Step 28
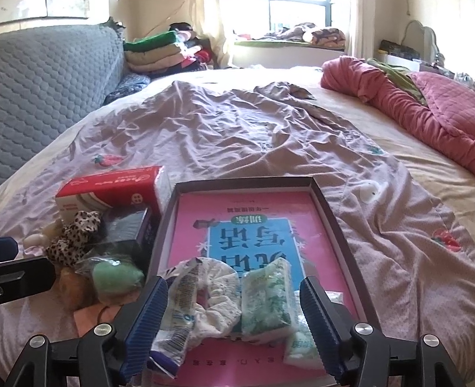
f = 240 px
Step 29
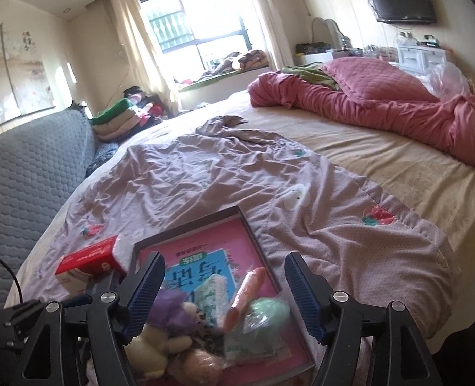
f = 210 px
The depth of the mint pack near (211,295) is 23cm.
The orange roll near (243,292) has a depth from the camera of 20cm.
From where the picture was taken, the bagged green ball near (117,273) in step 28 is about 23cm away.
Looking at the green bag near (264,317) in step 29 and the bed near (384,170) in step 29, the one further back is the bed.
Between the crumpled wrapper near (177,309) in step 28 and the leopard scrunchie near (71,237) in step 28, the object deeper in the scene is the leopard scrunchie.
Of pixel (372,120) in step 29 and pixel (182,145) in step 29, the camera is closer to pixel (372,120) in step 29.
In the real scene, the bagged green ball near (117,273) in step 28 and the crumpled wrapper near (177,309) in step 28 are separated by 9cm, point to point.
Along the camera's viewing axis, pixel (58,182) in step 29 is 90cm out.
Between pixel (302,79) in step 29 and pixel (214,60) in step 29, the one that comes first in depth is pixel (302,79) in step 29.
